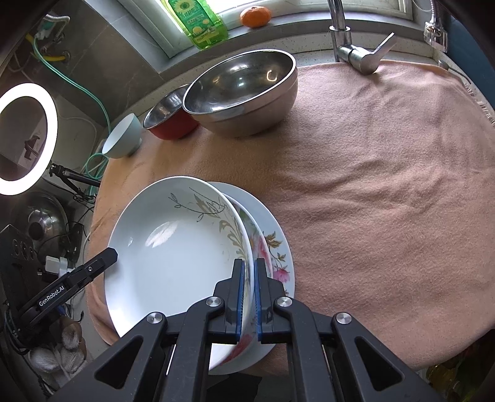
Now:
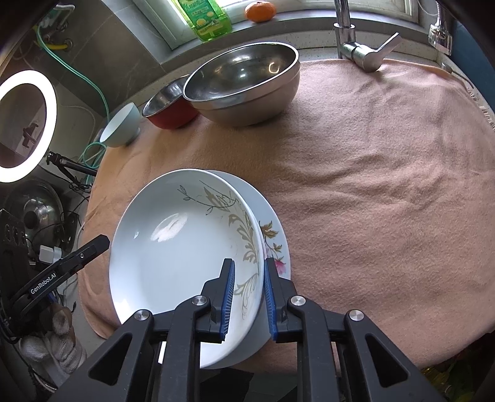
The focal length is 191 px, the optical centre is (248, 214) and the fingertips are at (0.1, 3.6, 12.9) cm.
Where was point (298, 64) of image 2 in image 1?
[296, 71]
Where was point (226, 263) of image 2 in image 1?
[237, 264]
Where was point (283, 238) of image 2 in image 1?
[287, 248]
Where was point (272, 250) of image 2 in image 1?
[276, 259]
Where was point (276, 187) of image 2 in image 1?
[279, 197]
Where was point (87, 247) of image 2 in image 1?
[95, 260]
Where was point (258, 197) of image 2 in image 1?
[262, 208]
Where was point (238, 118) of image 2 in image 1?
[239, 128]
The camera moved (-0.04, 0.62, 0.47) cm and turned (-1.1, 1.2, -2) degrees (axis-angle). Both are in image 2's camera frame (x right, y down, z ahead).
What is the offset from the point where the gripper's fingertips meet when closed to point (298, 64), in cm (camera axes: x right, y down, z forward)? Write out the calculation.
Match in image 1: (296, 71)
Lens distortion: too large to triangulate
Depth by eye ~ 14.8 cm
Right of the camera ~ 5.2 cm
Down from the camera ~ -15.6 cm
Offset = (right, down, depth) - fingertips = (5.2, -15.6, 14.8) - (0.1, 3.6, 12.9) = (5.1, -19.2, 1.9) cm
Between the fingers? no
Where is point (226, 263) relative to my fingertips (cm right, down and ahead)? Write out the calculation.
Match in image 1: (237, 264)
Lens distortion: small
Without the rotation = (237, 264) rotated by (1.1, -1.2, 2) degrees = (231, 260)
Shift in x = 231 - 226 = 5 px, too small to triangulate
Depth by eye ~ 11.1 cm
Right of the camera ~ -1.3 cm
Down from the camera ~ 3.0 cm
Offset = (right, down, depth) - fingertips = (-1.3, 3.0, 11.1) - (0.1, 3.6, 12.9) = (-1.4, -0.6, -1.8) cm
Between the fingers? maybe
